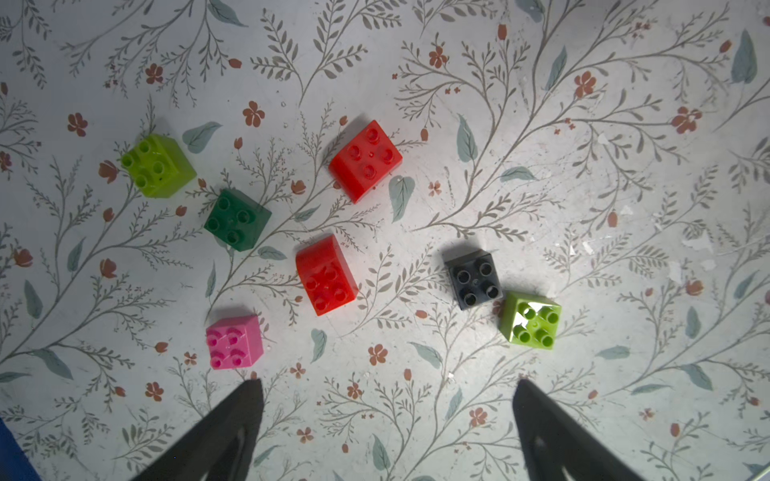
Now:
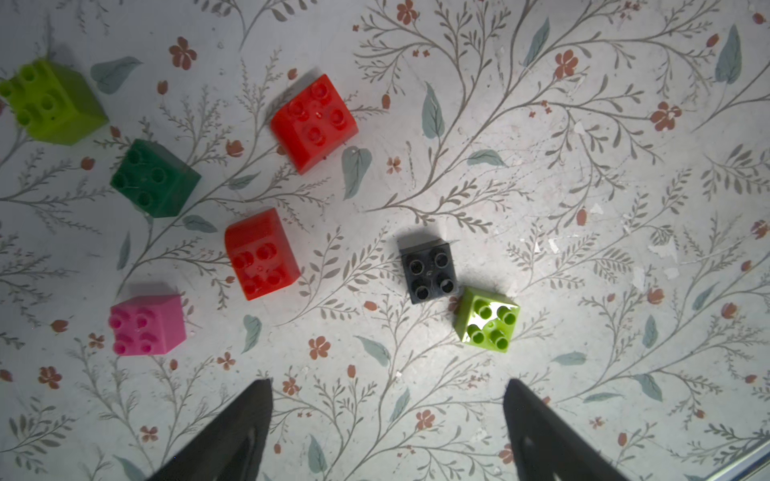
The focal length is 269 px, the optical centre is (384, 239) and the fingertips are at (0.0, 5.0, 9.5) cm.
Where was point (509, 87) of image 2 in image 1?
[534, 110]
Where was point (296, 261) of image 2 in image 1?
[354, 279]
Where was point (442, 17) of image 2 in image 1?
[469, 58]
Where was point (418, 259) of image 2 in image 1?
[464, 270]
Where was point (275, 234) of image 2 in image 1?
[336, 257]
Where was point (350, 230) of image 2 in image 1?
[399, 248]
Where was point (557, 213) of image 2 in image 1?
[588, 218]
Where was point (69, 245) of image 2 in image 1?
[167, 279]
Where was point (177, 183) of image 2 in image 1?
[256, 221]
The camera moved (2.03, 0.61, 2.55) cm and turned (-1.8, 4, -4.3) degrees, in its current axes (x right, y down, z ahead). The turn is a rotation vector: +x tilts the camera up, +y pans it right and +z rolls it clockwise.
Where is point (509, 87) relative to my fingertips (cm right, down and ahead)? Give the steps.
Match in image 1: (534, 110)
Lens distortion: small
Without the rotation = (534, 110) rotated by (1.8, -4, 4.3) degrees = (521, 115)
Shift in y = 115 - 87 = 28 px
Pixels from centre = 115 - 239 = -124 px
Depth = (focal length × move down - pixels from centre × move ahead) / shift = (269 × 0.61 - (-124) × 2.55) / 28 = (164.09 - (-316.2)) / 28 = 480.29 / 28 = 17.2 cm
Right of the camera ≈ 8.0 cm
Down from the camera ≈ -9.2 cm
From the fingertips = (right, down, depth) - fingertips = (8.0, -9.2, 17.2) - (0.0, 5.0, 9.5) = (8.0, -14.2, 7.7) cm
Would closing now pinch that exact spot? no
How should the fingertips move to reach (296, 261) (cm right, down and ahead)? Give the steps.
Match in image 1: (354, 279)
Lens distortion: small
Without the rotation = (354, 279) rotated by (1.8, -4, 4.3) degrees = (332, 268)
Shift in x = 332 - 296 = 36 px
Pixels from centre = 332 - 384 = -52 px
Depth = (focal length × move right - pixels from centre × move ahead) / shift = (269 × 2.03 - (-52) × 2.55) / 36 = (546.07 - (-132.6)) / 36 = 678.67 / 36 = 18.9 cm
Right of the camera = (x - centre x) × depth / focal length = (296 - 384) × 18.9 / 269 = -6.2 cm
Down from the camera = (y - centre y) × depth / focal length = (261 - 239) × 18.9 / 269 = 1.5 cm
From the fingertips = (right, down, depth) - fingertips = (-6.2, 1.5, 18.9) - (0.0, 5.0, 9.5) = (-6.2, -3.5, 9.4) cm
Would closing now pinch that exact spot? no
